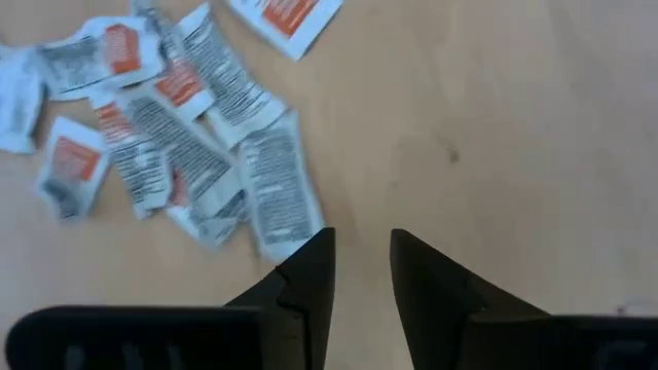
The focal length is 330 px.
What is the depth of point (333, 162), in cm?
13.9
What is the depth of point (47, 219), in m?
0.15
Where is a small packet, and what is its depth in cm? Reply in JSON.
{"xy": [72, 175], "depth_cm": 15.1}
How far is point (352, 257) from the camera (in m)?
0.14
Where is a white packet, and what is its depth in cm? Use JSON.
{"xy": [248, 108], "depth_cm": 14.0}
